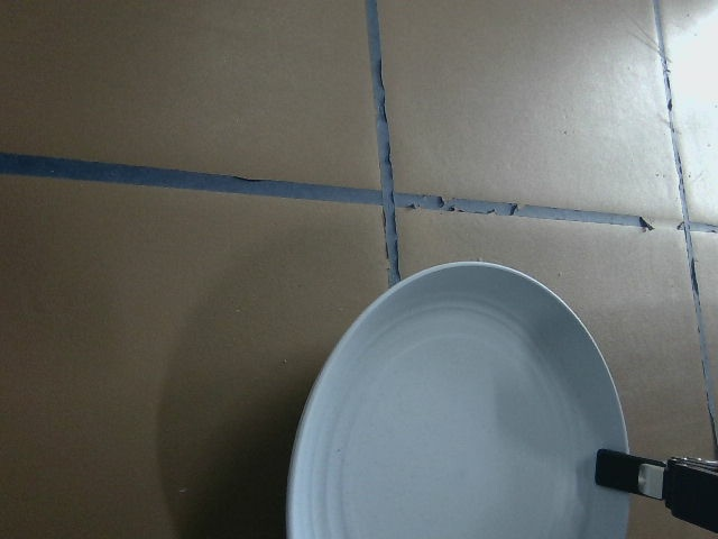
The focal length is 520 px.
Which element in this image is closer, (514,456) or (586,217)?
(514,456)

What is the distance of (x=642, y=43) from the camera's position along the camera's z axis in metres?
0.56

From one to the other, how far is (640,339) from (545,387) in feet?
0.70

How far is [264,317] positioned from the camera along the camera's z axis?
296 millimetres

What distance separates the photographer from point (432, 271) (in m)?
0.28

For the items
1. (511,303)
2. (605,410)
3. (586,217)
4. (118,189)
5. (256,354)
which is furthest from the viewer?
(586,217)

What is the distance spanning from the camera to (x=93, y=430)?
0.803 ft

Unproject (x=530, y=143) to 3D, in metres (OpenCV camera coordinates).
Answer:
(0.144, -0.109, 0.441)

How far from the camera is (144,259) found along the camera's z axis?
0.27m

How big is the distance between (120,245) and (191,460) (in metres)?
0.12

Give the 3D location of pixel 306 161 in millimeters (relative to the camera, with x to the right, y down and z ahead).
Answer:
(-33, -69, 324)

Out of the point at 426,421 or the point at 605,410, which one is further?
the point at 605,410

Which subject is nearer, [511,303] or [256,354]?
[256,354]

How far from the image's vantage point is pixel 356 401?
275 millimetres

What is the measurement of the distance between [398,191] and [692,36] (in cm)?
52.1

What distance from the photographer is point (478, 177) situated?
1.320 ft

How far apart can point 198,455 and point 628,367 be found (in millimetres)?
390

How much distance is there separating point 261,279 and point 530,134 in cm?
27.4

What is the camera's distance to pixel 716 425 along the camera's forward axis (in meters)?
0.55

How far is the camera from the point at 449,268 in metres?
0.28

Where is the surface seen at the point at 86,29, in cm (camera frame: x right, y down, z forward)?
(-13.9, -12.4, 26.5)

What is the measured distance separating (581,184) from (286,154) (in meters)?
0.29

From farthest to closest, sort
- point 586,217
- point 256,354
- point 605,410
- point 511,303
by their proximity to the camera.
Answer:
1. point 586,217
2. point 605,410
3. point 511,303
4. point 256,354
